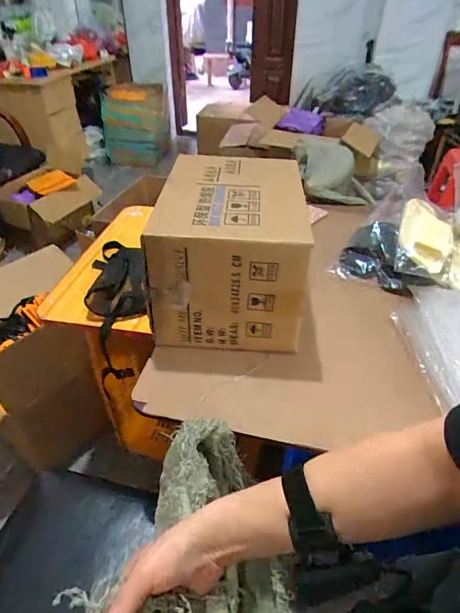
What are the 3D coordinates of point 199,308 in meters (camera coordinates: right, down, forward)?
(-0.056, 0.004, 0.746)

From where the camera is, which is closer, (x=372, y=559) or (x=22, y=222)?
(x=372, y=559)

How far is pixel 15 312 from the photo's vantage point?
1.44 meters

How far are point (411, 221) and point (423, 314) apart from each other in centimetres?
23.9

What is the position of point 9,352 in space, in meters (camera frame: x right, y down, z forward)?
(-0.587, 0.122, 1.073)

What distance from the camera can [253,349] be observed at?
2.605ft

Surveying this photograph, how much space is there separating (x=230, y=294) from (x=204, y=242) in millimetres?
112

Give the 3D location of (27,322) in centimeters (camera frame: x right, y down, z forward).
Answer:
(-69.5, 5.6, 138.4)

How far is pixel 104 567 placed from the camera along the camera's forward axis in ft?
2.41

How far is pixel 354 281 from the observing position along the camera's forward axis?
99.5 cm

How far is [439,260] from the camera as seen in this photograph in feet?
2.99

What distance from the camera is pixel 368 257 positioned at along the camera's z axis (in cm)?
103.1

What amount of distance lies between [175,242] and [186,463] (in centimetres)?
34.2

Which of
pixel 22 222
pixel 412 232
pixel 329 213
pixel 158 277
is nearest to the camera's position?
pixel 158 277

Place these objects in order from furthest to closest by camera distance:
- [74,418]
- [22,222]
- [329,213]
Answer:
[22,222] > [329,213] > [74,418]

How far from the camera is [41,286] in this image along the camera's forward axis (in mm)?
1806

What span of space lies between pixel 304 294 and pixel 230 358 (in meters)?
0.20

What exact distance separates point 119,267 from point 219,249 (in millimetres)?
489

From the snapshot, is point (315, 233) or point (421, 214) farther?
point (315, 233)

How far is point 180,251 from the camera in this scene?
26.56 inches

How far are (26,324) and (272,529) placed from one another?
128.5cm

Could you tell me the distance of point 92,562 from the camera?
2.457 feet
